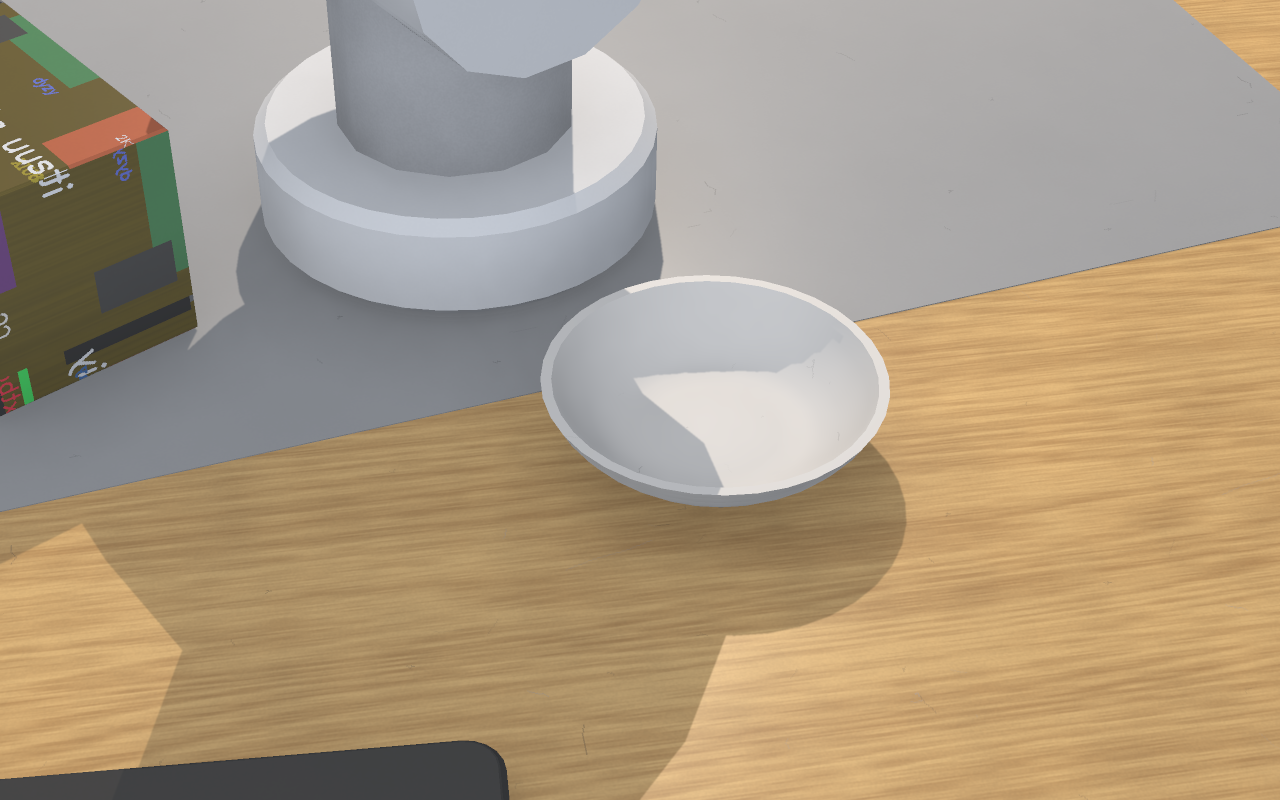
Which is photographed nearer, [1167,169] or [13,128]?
[13,128]

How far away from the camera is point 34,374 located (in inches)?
23.39

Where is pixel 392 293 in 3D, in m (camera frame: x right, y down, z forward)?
(-0.075, -0.032, 0.628)

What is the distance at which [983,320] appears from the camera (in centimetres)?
63.8

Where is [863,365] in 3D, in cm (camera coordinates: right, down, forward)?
(6.3, -1.0, 58.8)

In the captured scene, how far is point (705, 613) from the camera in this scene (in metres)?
0.539

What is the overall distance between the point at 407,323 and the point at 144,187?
0.090 metres

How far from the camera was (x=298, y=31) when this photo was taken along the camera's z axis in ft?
2.516

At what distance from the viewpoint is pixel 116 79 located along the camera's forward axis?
738 millimetres

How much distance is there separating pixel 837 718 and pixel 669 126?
0.274 meters

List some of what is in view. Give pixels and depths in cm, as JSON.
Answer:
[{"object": "bowl", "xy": [715, 389], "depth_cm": 60.3}]

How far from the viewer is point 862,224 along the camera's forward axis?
0.676 metres

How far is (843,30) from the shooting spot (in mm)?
774

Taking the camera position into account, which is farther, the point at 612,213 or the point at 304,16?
the point at 304,16

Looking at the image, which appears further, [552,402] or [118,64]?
[118,64]

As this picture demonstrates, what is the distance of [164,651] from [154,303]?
0.128 metres

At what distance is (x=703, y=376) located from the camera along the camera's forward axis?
607 mm

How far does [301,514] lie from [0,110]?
0.479 feet
